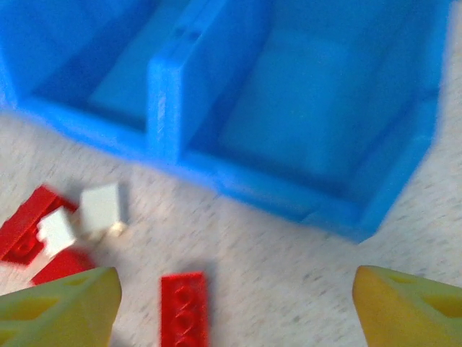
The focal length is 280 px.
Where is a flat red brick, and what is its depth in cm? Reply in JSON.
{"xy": [184, 307], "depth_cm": 19.5}
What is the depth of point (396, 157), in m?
0.153
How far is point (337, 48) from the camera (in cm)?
30.7
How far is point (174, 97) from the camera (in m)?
0.176
